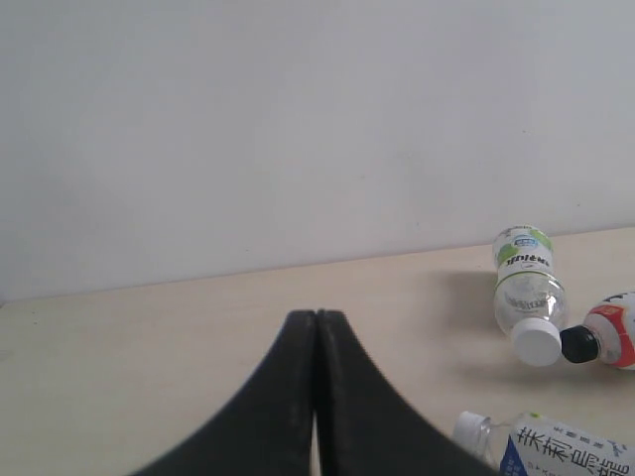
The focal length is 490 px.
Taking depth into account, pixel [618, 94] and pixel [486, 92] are one hundred eighty-four millimetres apart.
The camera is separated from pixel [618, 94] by six hundred sixty-seven millimetres.
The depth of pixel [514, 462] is three hundred eleven millimetres.
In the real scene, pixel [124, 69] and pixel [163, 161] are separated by one hundred twenty millimetres, point to point.
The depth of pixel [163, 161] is six hundred forty-nine millimetres.
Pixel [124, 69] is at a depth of six hundred millimetres.
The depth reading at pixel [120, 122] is six hundred twenty-five millimetres.
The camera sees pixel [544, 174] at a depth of seven hundred four millimetres.
